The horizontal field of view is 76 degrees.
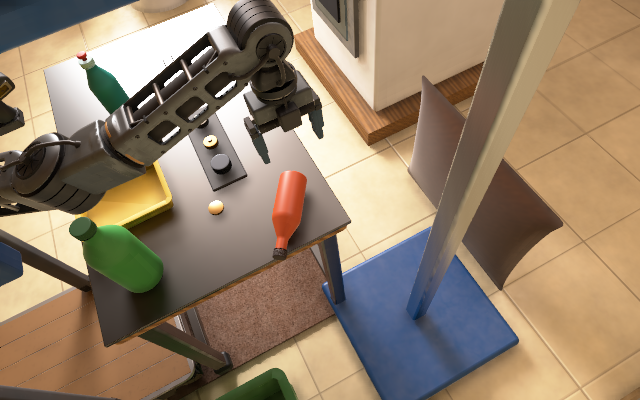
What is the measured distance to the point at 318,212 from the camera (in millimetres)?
1030

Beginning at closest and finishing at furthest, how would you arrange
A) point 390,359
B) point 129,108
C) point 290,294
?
1. point 129,108
2. point 390,359
3. point 290,294

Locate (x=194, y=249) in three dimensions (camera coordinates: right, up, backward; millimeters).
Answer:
(-309, -122, -1012)

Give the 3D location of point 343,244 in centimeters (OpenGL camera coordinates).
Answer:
(10.5, -19.9, -183.8)

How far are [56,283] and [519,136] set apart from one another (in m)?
2.303

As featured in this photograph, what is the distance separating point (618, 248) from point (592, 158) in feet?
1.498

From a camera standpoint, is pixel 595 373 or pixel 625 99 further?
pixel 625 99

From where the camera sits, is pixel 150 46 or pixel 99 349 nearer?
pixel 150 46

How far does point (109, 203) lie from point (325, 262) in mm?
624

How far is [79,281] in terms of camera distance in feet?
5.255

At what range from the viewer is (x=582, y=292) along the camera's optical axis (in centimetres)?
163.8

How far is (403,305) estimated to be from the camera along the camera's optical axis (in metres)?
1.620

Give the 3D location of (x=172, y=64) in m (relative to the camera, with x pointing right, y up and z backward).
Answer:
(-0.194, 0.178, -0.539)

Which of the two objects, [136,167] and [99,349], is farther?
[99,349]

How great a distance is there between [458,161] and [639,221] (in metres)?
1.537

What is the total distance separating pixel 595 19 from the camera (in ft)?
7.820

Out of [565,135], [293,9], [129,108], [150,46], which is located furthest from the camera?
[293,9]

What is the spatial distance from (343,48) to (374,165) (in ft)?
1.977

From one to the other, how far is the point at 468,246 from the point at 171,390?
124.9 cm

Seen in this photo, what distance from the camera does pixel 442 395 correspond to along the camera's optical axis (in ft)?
4.939

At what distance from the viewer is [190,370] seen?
4.870 feet

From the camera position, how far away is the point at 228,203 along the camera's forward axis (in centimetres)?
106.8

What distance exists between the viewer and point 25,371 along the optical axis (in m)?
1.551
